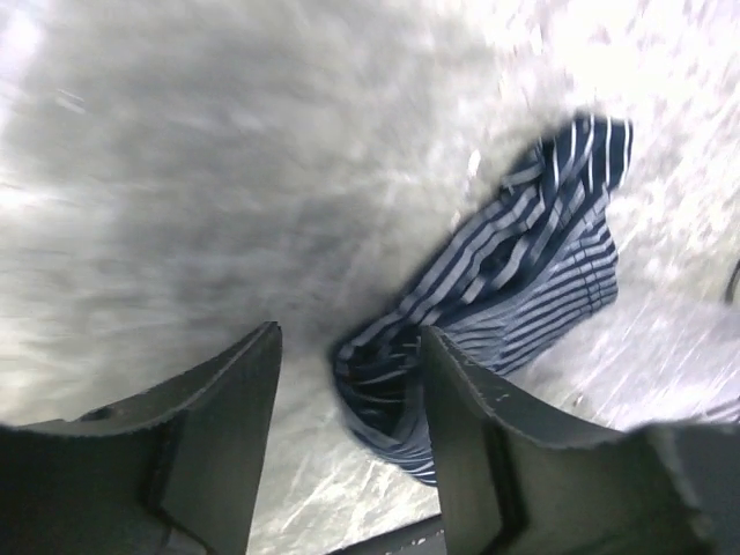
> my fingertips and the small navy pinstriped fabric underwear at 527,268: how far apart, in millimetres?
90
